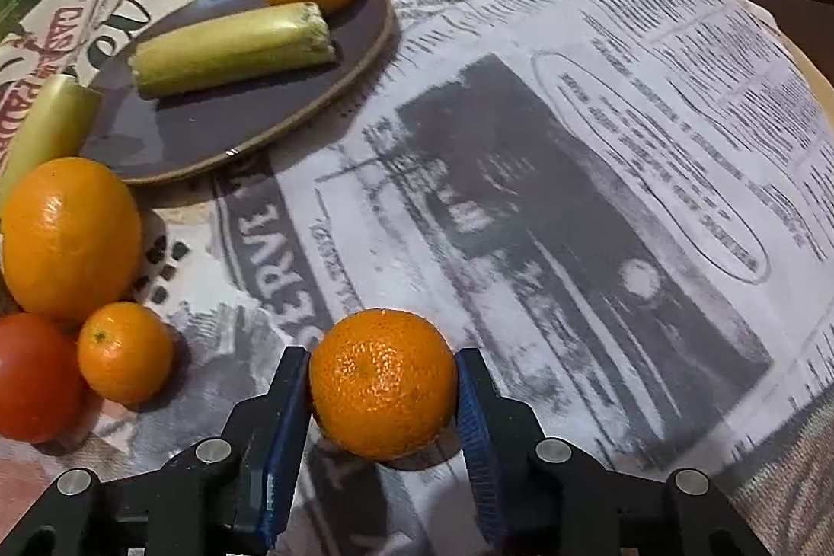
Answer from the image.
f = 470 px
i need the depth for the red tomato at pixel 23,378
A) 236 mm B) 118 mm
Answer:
B
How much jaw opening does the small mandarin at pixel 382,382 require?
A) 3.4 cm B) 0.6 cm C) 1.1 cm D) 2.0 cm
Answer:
A
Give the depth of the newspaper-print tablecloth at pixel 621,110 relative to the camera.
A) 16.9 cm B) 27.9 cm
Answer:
A
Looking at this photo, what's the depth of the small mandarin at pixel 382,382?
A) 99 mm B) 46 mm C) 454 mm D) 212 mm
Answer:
A
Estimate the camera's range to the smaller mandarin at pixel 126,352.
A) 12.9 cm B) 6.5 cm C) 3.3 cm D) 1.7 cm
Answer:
A
